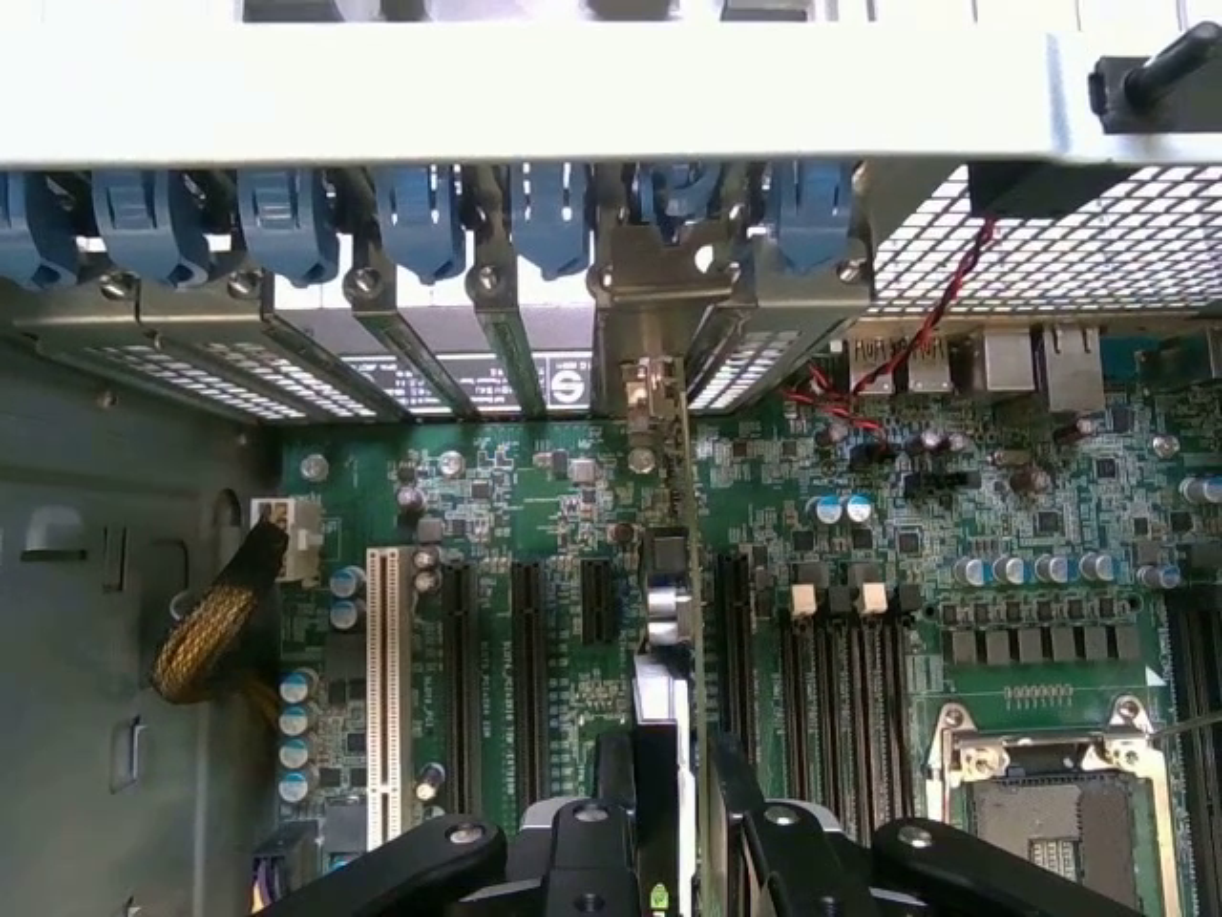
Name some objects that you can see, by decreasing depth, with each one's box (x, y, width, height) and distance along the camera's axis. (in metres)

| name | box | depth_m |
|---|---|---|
| green motherboard | [281, 373, 941, 540] | 0.233 |
| red wire | [783, 216, 214, 218] | 0.230 |
| black memory slot | [781, 621, 30, 179] | 0.228 |
| black memory slot | [878, 619, 37, 202] | 0.228 |
| blue capacitor | [806, 495, 38, 30] | 0.227 |
| black memory slot | [580, 558, 39, 88] | 0.226 |
| black memory slot | [813, 619, 42, 195] | 0.226 |
| black memory slot | [846, 623, 30, 216] | 0.226 |
| black memory slot | [512, 562, 38, 250] | 0.226 |
| black memory slot | [714, 554, 44, 210] | 0.226 |
| black memory slot | [441, 564, 42, 250] | 0.225 |
| white expansion slot | [367, 546, 47, 304] | 0.217 |
| blue plastic clip | [640, 162, 82, 77] | 0.117 |
| blue plastic clip | [510, 162, 80, 119] | 0.115 |
| blue plastic clip | [766, 160, 86, 115] | 0.114 |
| blue plastic clip | [374, 166, 92, 119] | 0.112 |
| blue plastic clip | [237, 168, 103, 119] | 0.111 |
| blue plastic clip | [94, 170, 116, 118] | 0.110 |

